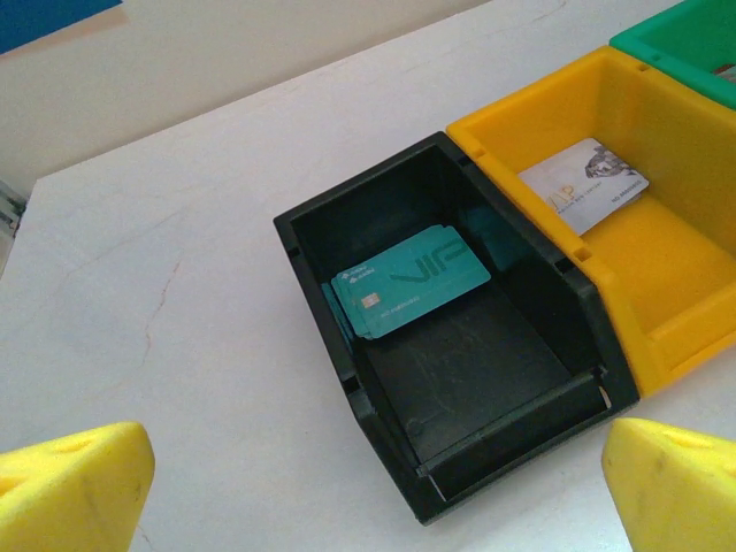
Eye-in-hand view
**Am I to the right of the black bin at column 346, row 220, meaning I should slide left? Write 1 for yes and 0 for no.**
1

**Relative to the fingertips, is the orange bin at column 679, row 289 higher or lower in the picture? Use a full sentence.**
In the picture, the orange bin at column 679, row 289 appears higher than the fingertips.

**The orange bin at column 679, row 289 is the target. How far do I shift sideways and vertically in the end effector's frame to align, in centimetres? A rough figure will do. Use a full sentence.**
To center the orange bin at column 679, row 289 on the tool axis, the gripper moves 18 centimetres right and 5 centimetres down.

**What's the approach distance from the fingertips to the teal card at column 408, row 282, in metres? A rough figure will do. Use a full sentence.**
The fingertips would draw even with the teal card at column 408, row 282 after a forward move of 0.20 metres.

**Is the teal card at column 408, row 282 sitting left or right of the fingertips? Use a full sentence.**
For alignment with the teal card at column 408, row 282, the direction of travel is right.

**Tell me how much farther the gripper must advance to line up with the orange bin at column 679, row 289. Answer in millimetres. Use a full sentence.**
The approach depth from the fingertips to the orange bin at column 679, row 289 is about 164 millimetres.

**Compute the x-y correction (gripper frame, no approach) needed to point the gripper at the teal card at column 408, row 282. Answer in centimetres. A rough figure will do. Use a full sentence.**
In the tool frame, pointing the fingers straight at the teal card at column 408, row 282 calls for a shift of 2 centimetres right and 6 centimetres down.

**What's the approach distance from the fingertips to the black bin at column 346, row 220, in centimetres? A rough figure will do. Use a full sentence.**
Along where the gripper points, the separation between its tips and the black bin at column 346, row 220 is 21 centimetres.

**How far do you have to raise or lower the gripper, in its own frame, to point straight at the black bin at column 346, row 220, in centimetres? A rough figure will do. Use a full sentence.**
The gripper's vertical error to the black bin at column 346, row 220, expressed in its own frame, is 2 centimetres down.

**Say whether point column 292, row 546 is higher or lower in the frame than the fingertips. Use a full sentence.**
Point column 292, row 546 is lower in the frame.

